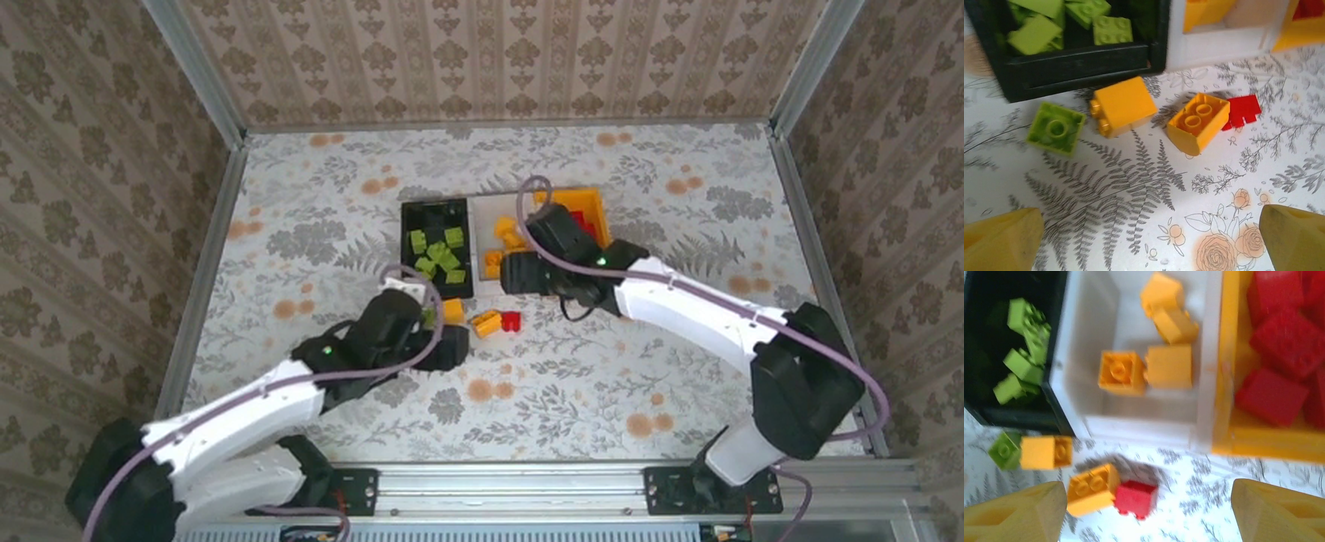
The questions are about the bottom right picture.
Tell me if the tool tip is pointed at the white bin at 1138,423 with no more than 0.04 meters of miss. yes
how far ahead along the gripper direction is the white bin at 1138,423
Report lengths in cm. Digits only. 8.9
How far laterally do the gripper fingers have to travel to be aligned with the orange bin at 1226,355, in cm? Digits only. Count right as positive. 4.9
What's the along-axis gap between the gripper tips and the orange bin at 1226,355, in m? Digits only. 0.067
